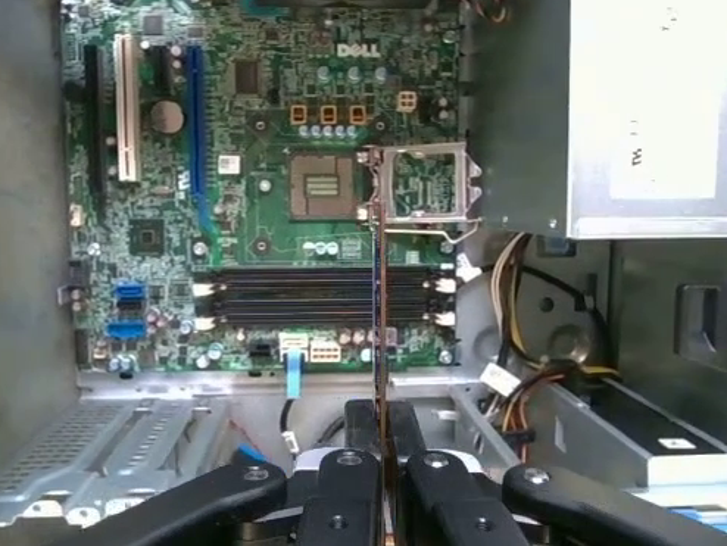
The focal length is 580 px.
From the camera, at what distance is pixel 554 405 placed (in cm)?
34.1

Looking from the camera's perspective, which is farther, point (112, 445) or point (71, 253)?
point (71, 253)

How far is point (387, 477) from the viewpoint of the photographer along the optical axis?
0.137 meters

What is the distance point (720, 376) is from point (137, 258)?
1.055 feet

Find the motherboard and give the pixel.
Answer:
(249, 124)

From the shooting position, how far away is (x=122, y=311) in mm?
360

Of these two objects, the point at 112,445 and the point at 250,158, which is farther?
the point at 250,158

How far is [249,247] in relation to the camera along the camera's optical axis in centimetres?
36.4

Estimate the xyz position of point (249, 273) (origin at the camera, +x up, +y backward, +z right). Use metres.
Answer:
(0.000, -0.360, -0.071)

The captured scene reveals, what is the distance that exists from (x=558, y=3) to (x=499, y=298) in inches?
7.68

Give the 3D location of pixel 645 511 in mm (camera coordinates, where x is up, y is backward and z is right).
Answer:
(-39, -97, 46)

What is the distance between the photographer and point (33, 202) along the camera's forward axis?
12.32 inches

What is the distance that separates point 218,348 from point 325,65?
18.9 centimetres

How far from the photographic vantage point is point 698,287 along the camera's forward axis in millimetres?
244

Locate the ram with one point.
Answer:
(380,283)

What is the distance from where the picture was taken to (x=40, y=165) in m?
0.321

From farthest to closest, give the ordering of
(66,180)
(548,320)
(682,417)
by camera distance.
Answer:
(548,320), (66,180), (682,417)

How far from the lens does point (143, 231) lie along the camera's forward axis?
35.7 centimetres

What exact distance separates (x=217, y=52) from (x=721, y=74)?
265 millimetres
